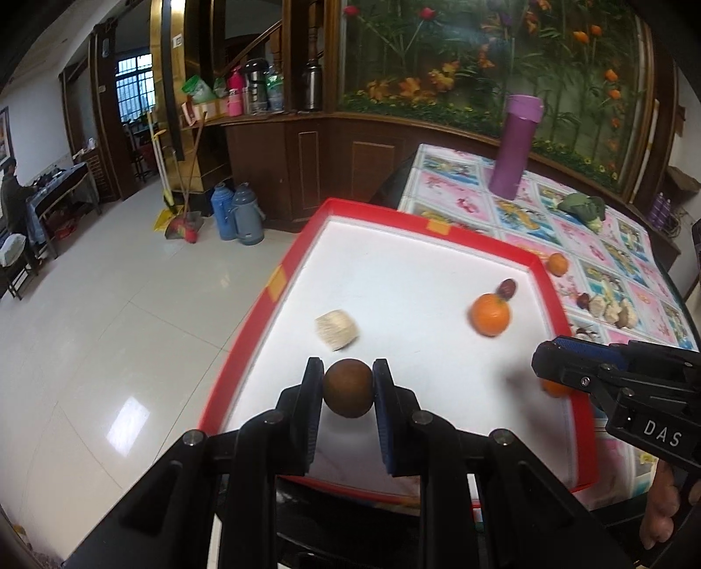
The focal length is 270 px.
Give me the direct distance from the red tray located at column 263, row 298 to the date located at column 507, row 288.
Options: 409 mm | 118 mm | 220 mm
Answer:
220 mm
Give me the direct distance from the spot at column 229, row 101 to the table located at column 517, row 214.
Options: 2751 mm | 1666 mm | 1009 mm
Answer:
1666 mm
Give me the direct distance from the pale chunk located at column 337, row 329 to the small orange located at column 558, row 263.
Options: 171 mm | 309 mm
Answer:
309 mm
Give me the direct distance from the round brown fruit located at column 348, row 387 to the spot at column 465, row 219.
Options: 741 mm | 344 mm
Answer:
344 mm
Give me the direct distance from the spot at column 218, row 153 to the spot at column 369, row 69.
Options: 1257 mm | 818 mm
Answer:
1257 mm
Give me the direct distance from the spot at column 291, row 193 to the spot at column 242, row 170.
Options: 536 mm | 358 mm | 1202 mm | 803 mm
Answer:
358 mm
Please verify whether the lens is less than 120 mm from the small orange located at column 558, row 263.
Options: Yes | No
Answer:
No
depth from camera for the spot at column 229, row 101
Options: 2419 mm | 1210 mm
Answer:
1210 mm
